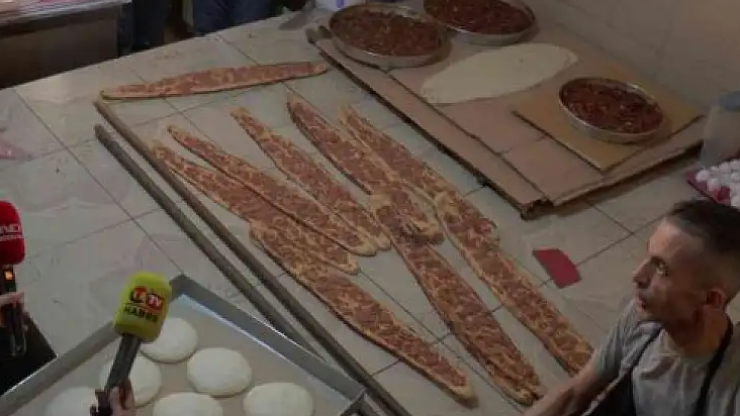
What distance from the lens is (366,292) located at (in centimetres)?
257

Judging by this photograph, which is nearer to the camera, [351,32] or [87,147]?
[87,147]

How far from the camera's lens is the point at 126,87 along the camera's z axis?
3.19 meters

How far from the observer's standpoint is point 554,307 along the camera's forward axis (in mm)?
2622

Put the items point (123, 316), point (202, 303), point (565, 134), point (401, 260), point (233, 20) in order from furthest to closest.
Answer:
point (233, 20), point (565, 134), point (401, 260), point (202, 303), point (123, 316)

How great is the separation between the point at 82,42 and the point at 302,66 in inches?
37.5

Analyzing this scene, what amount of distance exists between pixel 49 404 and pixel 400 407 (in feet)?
2.95

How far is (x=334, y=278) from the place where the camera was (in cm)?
257

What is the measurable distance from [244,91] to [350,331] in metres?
1.32

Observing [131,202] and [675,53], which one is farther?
[675,53]

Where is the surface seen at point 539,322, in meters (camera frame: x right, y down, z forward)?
(0.51, 0.35, 2.55)

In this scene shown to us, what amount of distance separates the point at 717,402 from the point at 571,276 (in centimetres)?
91

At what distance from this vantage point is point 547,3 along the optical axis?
4049 millimetres

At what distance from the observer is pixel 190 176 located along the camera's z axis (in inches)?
112

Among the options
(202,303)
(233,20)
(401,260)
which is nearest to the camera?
(202,303)

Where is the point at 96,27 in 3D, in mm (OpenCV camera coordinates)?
(-1170, -774, 3477)

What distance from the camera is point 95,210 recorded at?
8.75 ft

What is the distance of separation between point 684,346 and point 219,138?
71.1 inches

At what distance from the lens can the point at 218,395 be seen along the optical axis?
205 cm

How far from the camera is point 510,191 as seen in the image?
9.77 feet

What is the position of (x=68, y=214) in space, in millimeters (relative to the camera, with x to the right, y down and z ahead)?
(-983, 21, 2628)

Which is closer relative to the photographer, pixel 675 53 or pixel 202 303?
pixel 202 303

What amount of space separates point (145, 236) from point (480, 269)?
3.55 ft
